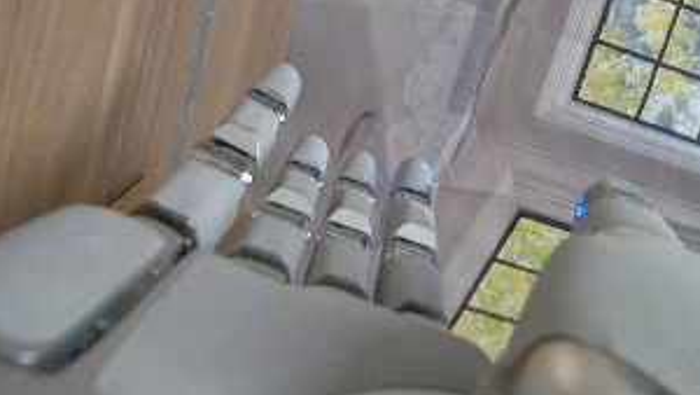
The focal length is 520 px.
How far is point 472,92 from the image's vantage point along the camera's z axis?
1.648ft

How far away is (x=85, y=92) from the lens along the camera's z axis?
0.169 m

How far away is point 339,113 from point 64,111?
1.185 feet

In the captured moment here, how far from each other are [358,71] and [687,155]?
341mm

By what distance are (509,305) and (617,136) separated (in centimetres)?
19.3

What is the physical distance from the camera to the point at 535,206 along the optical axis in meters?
0.522

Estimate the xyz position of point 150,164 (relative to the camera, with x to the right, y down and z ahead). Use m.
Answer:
(-0.091, -0.014, 0.242)

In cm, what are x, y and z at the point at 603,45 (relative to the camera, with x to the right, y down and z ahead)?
(24.8, -13.7, 48.8)

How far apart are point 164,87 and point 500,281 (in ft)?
1.344

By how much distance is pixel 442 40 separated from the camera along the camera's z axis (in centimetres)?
49.6

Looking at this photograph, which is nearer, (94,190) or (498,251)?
(94,190)

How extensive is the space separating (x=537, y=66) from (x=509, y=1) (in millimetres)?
65

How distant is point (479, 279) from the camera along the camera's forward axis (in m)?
0.539

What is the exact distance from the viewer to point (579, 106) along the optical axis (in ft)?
1.644

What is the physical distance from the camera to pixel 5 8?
0.124 m

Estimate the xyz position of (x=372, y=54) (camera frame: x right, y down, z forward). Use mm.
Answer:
(23, -130, 501)

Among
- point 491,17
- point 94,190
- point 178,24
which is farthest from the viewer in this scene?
point 491,17

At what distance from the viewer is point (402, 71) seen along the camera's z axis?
50.2 centimetres

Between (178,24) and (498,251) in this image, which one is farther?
(498,251)

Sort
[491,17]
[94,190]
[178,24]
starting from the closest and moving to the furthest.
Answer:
1. [94,190]
2. [178,24]
3. [491,17]

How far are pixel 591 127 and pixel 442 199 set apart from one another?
0.536 feet

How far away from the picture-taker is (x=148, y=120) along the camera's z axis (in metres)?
0.226

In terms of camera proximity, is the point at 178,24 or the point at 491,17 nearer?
the point at 178,24
